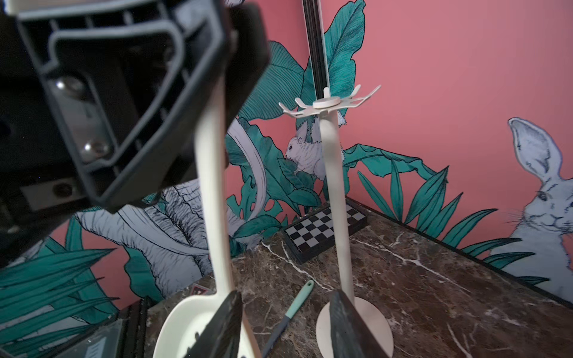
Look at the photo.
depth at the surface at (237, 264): 61 cm.
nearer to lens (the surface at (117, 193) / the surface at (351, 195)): The surface at (117, 193).
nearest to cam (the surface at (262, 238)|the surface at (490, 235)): The surface at (490, 235).
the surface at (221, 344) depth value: 6 cm.
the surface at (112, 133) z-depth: 7 cm.
